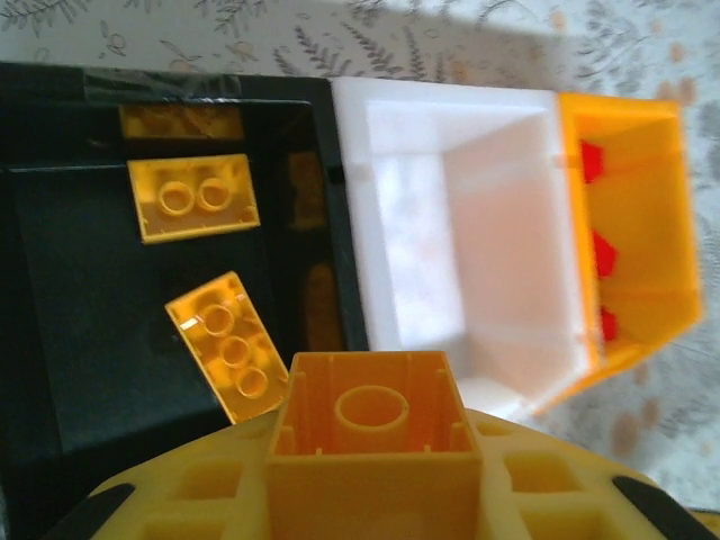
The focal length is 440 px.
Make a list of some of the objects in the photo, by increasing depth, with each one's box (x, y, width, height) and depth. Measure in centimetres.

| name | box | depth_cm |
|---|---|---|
| black plastic tray | [0, 64, 367, 475] | 18.4 |
| white plastic bin | [333, 79, 257, 338] | 27.3 |
| red toy brick | [580, 141, 24, 42] | 30.0 |
| red toy brick | [601, 307, 17, 35] | 30.7 |
| red toy brick | [593, 231, 25, 47] | 31.3 |

